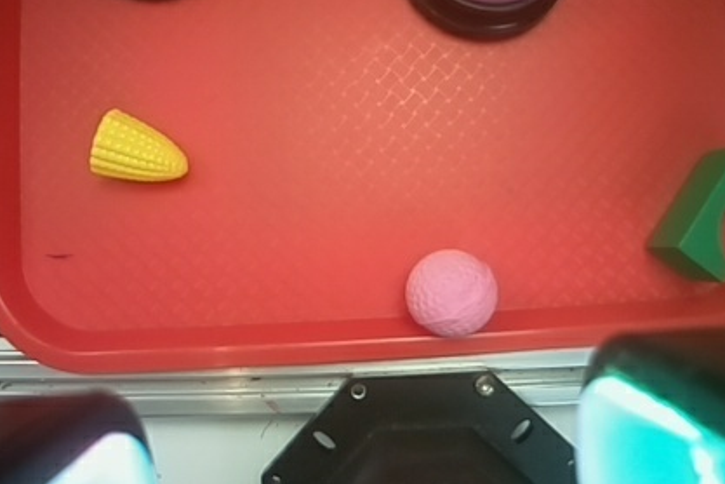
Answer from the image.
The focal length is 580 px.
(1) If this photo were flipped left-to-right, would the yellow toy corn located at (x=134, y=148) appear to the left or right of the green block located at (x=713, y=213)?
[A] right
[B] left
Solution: A
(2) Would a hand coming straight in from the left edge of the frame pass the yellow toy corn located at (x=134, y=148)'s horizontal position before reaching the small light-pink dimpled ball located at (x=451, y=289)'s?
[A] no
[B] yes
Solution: B
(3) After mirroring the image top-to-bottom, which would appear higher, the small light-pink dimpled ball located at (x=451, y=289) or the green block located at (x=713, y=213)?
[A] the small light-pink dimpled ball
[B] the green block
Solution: A
